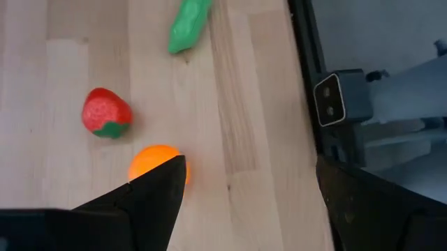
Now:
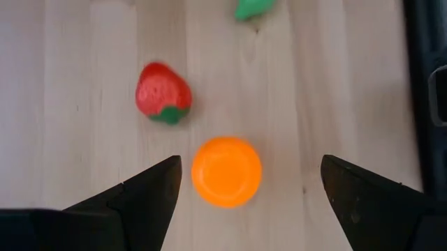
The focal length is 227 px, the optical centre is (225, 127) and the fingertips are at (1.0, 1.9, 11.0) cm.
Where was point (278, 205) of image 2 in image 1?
[207, 201]
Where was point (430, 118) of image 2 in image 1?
[318, 121]
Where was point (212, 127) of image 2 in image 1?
[151, 139]
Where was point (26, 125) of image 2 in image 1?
out of view
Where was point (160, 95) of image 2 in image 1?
[101, 113]
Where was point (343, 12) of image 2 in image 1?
[253, 47]
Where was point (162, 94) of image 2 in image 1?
[103, 112]
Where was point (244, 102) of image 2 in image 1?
[177, 118]
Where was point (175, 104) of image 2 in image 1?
[115, 120]
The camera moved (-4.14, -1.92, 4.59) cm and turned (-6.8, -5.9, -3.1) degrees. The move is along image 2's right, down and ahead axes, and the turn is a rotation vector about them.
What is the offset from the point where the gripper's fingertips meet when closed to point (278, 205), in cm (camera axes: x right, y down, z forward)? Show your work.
In image 1: (207, 201)
Lens distortion: small
Corrected for the turn = (207, 201) rotated by (6.8, 5.9, 3.1) degrees = (227, 172)
Disparity in x = 227 - 278 = -51 px
Pixels from centre = 227 - 225 = 2 px
Depth = (focal length * move right - pixels from centre * move ahead) / disparity = (227 * (-4.14) - 2 * 4.59) / (-51) = (-939.78 - 9.18) / (-51) = -948.96 / (-51) = 18.6 cm
Right of the camera = (x - centre x) * depth / focal length = (278 - 225) * 18.6 / 227 = 4.3 cm
Down from the camera = (y - centre y) * depth / focal length = (205 - 127) * 18.6 / 227 = 6.4 cm
From the fingertips = (right, down, depth) - fingertips = (4.3, 6.4, 18.6) - (1.0, 1.9, 11.0) = (3.3, 4.5, 7.6) cm
If I closed now, would that point be between the fingertips? no
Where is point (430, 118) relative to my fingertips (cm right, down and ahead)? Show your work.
In image 1: (318, 121)
Lens distortion: small
Corrected for the turn = (318, 121) rotated by (6.8, 5.9, 3.1) degrees = (349, 99)
Disparity in x = 349 - 430 = -81 px
Pixels from centre = 349 - 225 = 124 px
Depth = (focal length * move right - pixels from centre * move ahead) / disparity = (227 * (-4.14) - 124 * 4.59) / (-81) = (-939.78 - 569.16) / (-81) = -1508.94 / (-81) = 18.6 cm
Right of the camera ≈ 17.0 cm
Down from the camera ≈ -0.8 cm
From the fingertips = (right, down, depth) - fingertips = (17.0, -0.8, 18.6) - (1.0, 1.9, 11.0) = (16.0, -2.7, 7.6) cm
If I closed now, would that point be between the fingertips? no
